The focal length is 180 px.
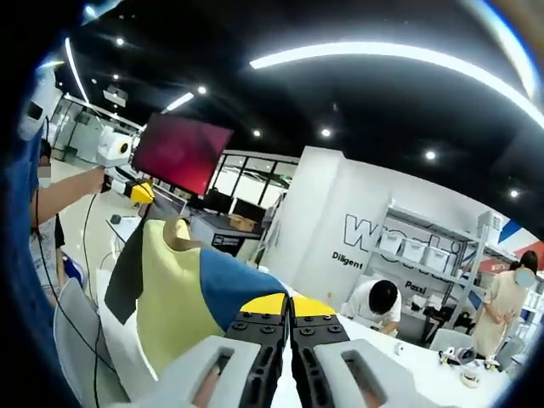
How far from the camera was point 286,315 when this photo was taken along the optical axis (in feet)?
0.306

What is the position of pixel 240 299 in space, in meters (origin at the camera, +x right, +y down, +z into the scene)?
(-0.031, 0.068, 0.125)

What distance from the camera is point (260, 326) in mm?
70

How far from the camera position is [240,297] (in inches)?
4.96

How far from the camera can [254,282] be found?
133 mm

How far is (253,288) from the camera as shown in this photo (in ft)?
0.420

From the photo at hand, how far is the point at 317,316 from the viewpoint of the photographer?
0.264 ft

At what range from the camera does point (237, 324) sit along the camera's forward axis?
69 mm

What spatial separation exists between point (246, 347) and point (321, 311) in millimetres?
48

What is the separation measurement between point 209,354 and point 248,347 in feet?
0.051

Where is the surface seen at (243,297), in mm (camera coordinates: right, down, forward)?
(-28, 65, 126)

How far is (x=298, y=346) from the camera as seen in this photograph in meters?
0.058

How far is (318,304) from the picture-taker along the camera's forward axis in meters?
0.093

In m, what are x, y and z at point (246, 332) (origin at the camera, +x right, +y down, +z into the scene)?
(-0.015, 0.052, 0.064)
